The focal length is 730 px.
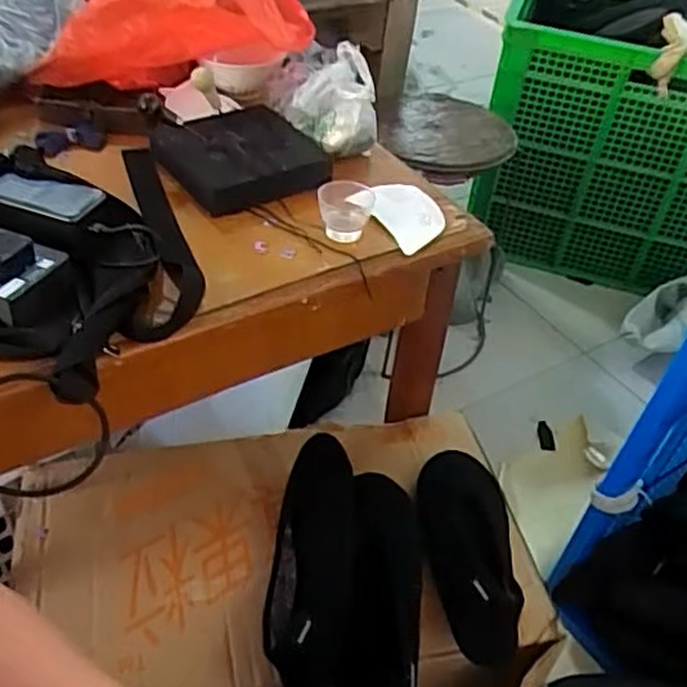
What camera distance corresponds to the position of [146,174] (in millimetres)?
792

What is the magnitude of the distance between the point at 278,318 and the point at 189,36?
0.410 metres

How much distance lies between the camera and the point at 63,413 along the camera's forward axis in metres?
0.586

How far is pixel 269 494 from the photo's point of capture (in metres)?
0.831

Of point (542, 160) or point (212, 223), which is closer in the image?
point (212, 223)

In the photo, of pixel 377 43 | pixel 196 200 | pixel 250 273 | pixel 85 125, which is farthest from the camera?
pixel 377 43

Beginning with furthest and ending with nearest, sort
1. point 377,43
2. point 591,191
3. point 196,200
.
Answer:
point 591,191, point 377,43, point 196,200

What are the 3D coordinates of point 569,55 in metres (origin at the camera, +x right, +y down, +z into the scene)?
(0.414, -0.526, 1.341)

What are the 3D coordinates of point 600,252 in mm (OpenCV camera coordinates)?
(561, -198, 1590)

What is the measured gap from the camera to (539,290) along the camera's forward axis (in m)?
1.671

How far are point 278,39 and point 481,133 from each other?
49.9cm

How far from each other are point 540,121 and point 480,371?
519 mm

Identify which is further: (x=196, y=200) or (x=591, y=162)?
(x=591, y=162)

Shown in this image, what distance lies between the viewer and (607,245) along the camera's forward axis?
1575mm

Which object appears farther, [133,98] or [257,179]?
[133,98]

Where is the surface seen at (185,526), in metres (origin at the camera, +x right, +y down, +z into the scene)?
(-0.171, 0.200, 0.784)

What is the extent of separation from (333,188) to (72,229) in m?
0.248

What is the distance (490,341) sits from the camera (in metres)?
1.492

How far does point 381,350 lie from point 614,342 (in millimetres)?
473

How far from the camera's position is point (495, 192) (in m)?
1.560

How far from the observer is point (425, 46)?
2505mm

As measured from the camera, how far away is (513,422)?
1.314m

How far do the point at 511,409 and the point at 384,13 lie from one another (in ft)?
2.489
